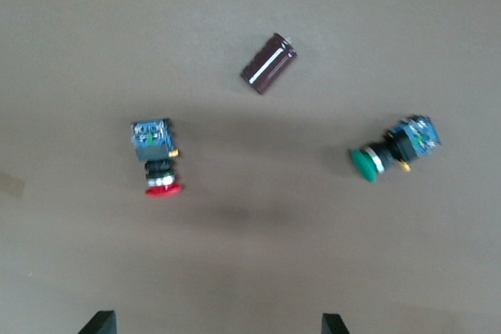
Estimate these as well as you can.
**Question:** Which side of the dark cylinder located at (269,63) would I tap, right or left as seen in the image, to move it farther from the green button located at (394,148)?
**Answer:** Right

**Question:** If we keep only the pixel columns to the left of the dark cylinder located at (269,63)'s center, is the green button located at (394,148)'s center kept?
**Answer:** No

